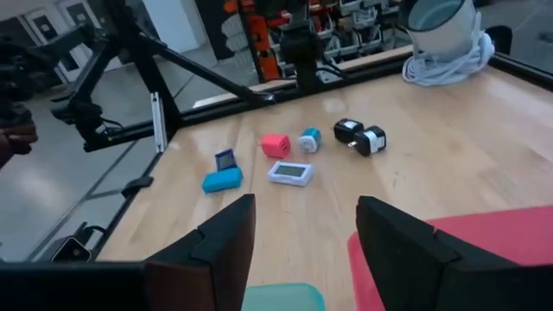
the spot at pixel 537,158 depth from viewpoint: 33.4 cm
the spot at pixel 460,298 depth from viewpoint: 5.3 cm
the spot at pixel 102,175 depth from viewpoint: 251.3 cm
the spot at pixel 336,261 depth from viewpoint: 29.5 cm
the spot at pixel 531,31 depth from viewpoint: 250.1 cm
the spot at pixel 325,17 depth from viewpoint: 201.0 cm
